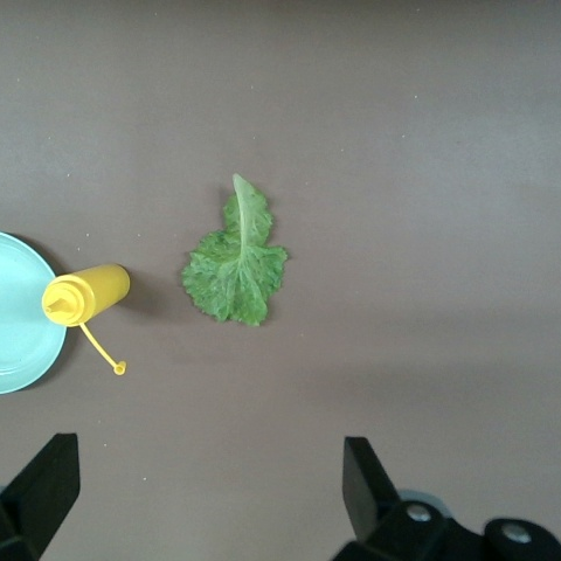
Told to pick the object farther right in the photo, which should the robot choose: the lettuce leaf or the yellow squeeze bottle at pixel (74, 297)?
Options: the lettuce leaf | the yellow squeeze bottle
the lettuce leaf

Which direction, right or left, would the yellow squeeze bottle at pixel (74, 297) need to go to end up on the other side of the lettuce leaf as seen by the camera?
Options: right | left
right

